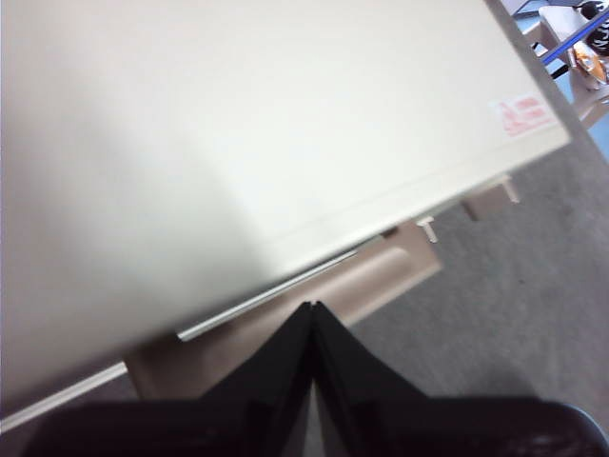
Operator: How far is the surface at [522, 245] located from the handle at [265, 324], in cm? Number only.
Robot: 48.1
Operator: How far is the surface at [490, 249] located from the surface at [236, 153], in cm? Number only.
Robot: 43.1
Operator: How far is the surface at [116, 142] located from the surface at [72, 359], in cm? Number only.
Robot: 6.7
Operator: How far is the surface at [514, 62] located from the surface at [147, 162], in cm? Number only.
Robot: 23.7
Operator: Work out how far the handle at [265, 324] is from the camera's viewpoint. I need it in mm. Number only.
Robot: 153
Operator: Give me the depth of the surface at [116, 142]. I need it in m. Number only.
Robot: 0.139
